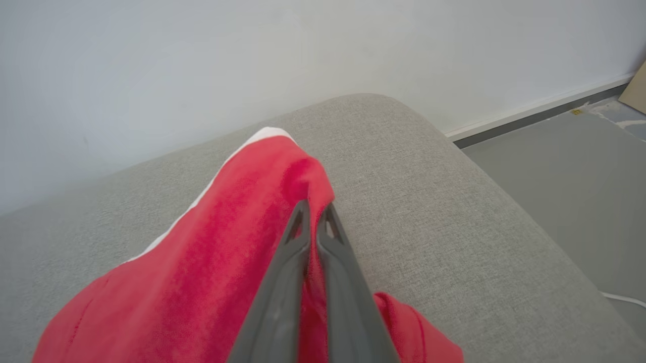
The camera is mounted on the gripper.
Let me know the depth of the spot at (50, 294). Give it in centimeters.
20.6

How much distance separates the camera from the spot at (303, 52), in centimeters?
36.2

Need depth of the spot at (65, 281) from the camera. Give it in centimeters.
21.0

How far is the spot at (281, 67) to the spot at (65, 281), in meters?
0.355

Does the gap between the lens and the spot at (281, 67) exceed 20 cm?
yes

